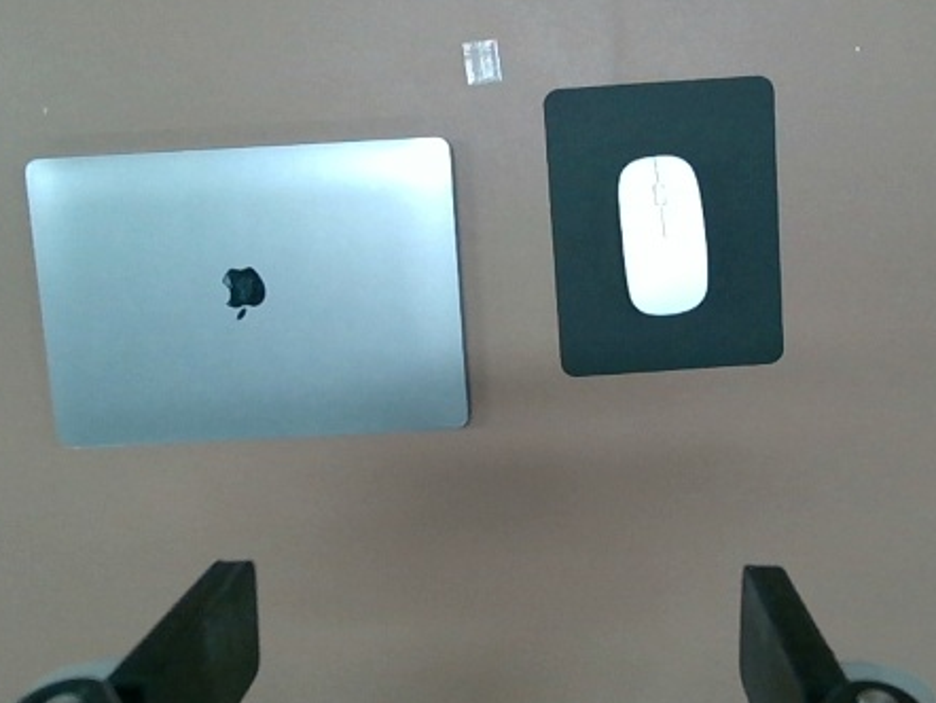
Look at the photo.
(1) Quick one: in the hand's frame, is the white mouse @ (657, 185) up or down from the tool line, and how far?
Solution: up 8.8 cm
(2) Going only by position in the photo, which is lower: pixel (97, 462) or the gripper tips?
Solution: the gripper tips
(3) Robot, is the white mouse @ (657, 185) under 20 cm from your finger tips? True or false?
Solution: false
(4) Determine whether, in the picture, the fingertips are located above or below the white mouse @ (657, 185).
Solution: below
